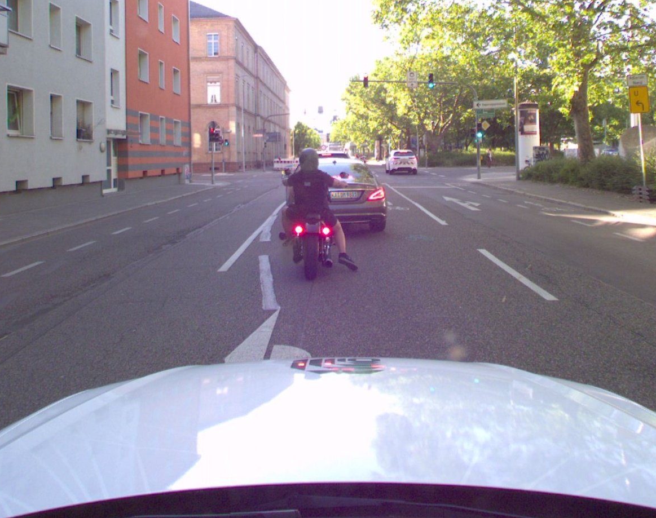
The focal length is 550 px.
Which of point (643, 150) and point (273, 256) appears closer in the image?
point (273, 256)

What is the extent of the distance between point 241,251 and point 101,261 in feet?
6.90

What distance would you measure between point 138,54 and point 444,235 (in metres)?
18.1

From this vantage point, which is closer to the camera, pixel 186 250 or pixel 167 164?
pixel 186 250

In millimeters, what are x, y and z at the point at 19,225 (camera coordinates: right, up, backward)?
(-7090, 814, -12671)

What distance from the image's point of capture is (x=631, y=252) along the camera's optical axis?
8.29 metres

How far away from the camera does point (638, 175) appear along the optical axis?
1534cm

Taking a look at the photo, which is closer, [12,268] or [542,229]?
[12,268]

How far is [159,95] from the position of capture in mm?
25347

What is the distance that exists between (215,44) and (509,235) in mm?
42876

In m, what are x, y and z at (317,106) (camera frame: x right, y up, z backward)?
(-0.99, 14.23, -50.08)

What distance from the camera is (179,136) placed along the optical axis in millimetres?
29183

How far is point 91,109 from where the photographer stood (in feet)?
60.9

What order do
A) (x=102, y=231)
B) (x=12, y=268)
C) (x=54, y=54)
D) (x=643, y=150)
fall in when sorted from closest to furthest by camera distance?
(x=12, y=268)
(x=102, y=231)
(x=54, y=54)
(x=643, y=150)

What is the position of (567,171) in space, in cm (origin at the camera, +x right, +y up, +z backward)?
(922, 335, -2080)

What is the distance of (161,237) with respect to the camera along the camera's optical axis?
1084cm

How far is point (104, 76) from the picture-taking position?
19209 mm

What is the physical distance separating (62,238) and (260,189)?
46.7 ft

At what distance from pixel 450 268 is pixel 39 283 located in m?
5.25

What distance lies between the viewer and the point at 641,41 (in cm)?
1970

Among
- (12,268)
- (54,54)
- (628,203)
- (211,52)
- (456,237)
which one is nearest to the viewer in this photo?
(12,268)

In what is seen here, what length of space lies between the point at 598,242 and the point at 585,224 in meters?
2.33

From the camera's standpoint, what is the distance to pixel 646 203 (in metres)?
14.4
